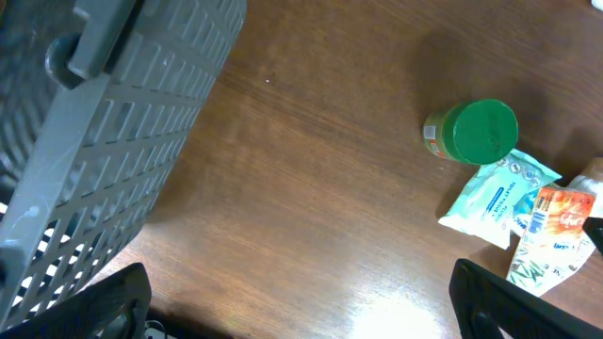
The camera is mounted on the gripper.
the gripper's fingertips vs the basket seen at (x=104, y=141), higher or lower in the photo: Lower.
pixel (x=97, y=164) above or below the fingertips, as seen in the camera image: Above.
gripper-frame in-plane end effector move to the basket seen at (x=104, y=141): Left: 0.110 m and up: 0.012 m.
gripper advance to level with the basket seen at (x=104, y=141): 0.087 m.
